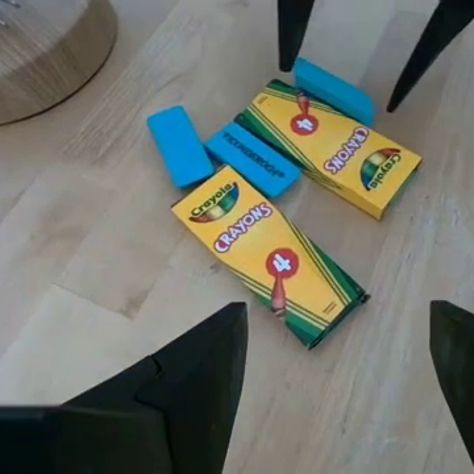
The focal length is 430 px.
The sideways direction that takes the gripper away from the light-blue block located at column 184, row 157 is right.
In image terms, the vertical direction the yellow crayon box located at column 299, row 283 must move to reach the light-blue block located at column 184, row 157 is up.
The horizontal direction the yellow crayon box located at column 299, row 283 must move in the image to reach the light-blue block located at column 184, row 157 is left.
